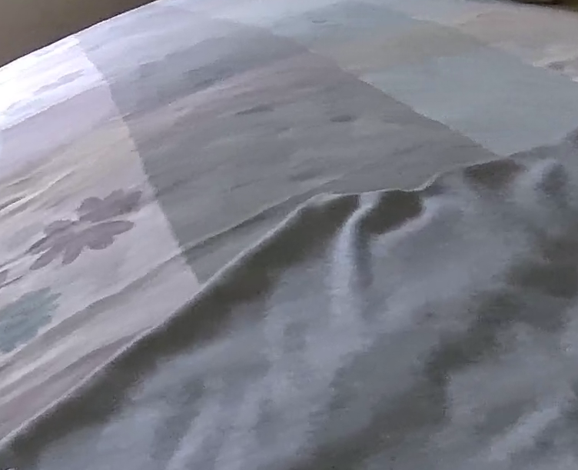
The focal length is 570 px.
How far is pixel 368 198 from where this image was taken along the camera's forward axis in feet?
1.239

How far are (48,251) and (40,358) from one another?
0.447 ft

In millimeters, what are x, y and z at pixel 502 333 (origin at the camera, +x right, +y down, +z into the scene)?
(106, 47, 266)

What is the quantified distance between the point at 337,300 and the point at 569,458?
0.152 m

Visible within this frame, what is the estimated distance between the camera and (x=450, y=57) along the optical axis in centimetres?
61.6

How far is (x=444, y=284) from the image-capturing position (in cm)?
30.1

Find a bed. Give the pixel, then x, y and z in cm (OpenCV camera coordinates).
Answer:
(3, 158), at (-38.3, -11.8, 69.5)

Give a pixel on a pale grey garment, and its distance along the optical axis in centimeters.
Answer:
(387,335), 28.1 centimeters

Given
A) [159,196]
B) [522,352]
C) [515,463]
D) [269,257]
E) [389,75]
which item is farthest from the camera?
[389,75]

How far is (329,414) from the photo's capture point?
0.252 metres

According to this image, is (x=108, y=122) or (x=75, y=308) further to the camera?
(x=108, y=122)

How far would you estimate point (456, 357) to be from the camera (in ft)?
0.854

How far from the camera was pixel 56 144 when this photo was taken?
2.191 ft

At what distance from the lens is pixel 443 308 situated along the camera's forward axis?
28.7 cm

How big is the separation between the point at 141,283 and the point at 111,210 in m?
0.127

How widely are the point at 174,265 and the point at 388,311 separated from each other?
16.5cm

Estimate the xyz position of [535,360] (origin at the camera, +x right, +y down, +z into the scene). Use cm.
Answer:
(11.7, 5.7, 24.8)

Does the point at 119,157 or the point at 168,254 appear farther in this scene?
the point at 119,157

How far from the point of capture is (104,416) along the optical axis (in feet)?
0.935
